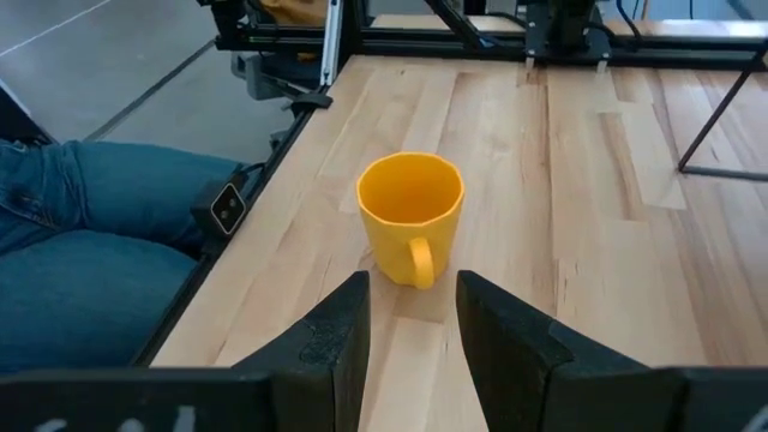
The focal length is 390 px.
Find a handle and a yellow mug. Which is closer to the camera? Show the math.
Handle: at (420, 246), depth ~ 29.9 cm
Yellow mug: at (409, 184), depth ~ 36.3 cm
Comparison: 29.9 < 36.3
Answer: handle
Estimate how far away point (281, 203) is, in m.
0.463
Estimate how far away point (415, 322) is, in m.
0.347
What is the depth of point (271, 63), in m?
1.283
